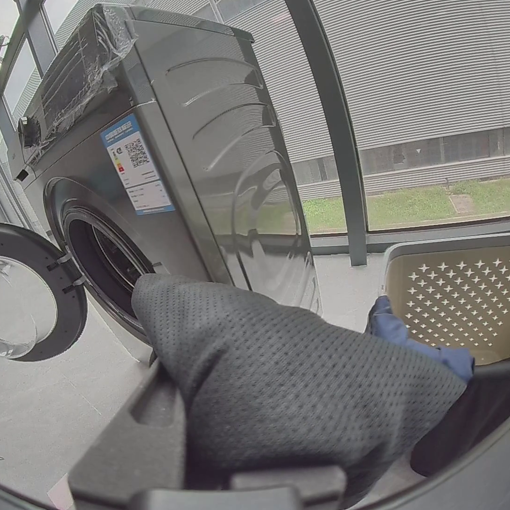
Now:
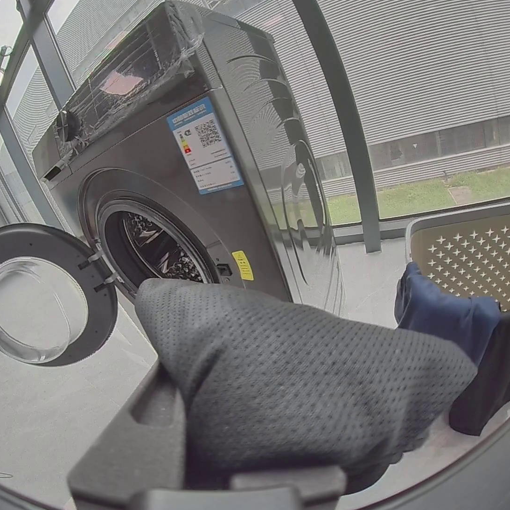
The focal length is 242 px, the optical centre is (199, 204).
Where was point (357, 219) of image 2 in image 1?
[343, 228]
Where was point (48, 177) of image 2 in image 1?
[19, 178]
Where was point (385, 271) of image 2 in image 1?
[369, 287]
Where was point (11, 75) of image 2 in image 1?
[8, 65]
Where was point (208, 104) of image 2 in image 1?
[134, 122]
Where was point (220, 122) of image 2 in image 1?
[147, 141]
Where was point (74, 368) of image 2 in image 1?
[50, 363]
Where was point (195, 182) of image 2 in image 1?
[131, 202]
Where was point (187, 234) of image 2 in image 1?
[134, 250]
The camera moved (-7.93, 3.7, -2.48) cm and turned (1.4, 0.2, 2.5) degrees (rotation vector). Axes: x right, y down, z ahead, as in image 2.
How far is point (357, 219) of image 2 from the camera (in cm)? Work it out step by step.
Same point in image 1: (343, 228)
Lens distortion: too large to triangulate
Depth: about 96.7 cm
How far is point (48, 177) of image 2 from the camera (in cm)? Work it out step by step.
Same point in image 1: (19, 178)
Lens distortion: too large to triangulate
Depth: about 57.0 cm
